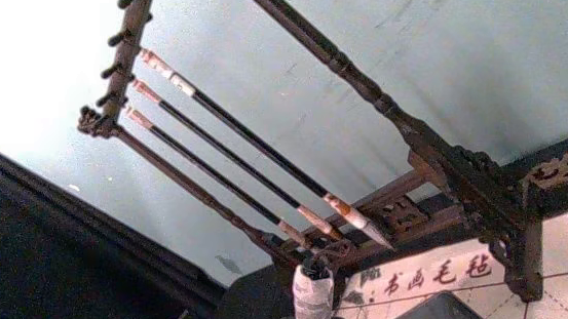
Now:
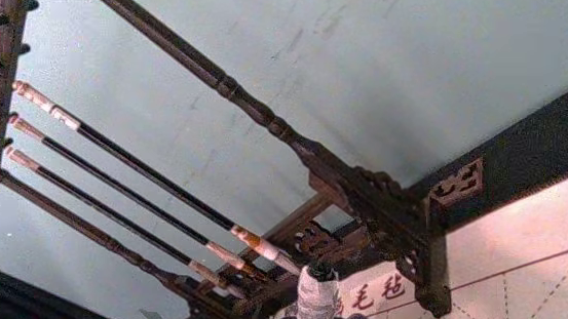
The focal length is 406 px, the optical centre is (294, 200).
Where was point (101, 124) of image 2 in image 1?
[204, 85]
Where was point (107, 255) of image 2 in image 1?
[193, 205]
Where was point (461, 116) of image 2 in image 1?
out of view
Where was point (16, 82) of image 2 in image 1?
[143, 50]
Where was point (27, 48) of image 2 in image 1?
[150, 17]
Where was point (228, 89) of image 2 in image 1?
[339, 65]
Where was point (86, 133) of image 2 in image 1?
[199, 99]
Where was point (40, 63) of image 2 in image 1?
[150, 25]
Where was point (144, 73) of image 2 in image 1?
[246, 37]
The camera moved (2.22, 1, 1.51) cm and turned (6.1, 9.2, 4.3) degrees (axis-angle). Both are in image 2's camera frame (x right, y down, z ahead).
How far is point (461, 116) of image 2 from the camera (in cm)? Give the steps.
Match in image 1: out of view, so can't triangulate
Depth: about 34.5 cm
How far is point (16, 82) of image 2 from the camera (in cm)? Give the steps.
Match in image 1: (143, 50)
Lens distortion: small
Corrected for the turn = (143, 50) rotated by (-6.1, -9.2, -4.3) degrees = (60, 102)
Disparity in x = 60 - 16 = 44 px
Pixels from centre = 60 - 294 = -234 px
Depth = (focal length * move right - pixels from centre * move ahead) / disparity = (406 * 2.22 - (-234) * 1.51) / 44 = (901.32 - (-353.34)) / 44 = 1254.66 / 44 = 28.5 cm
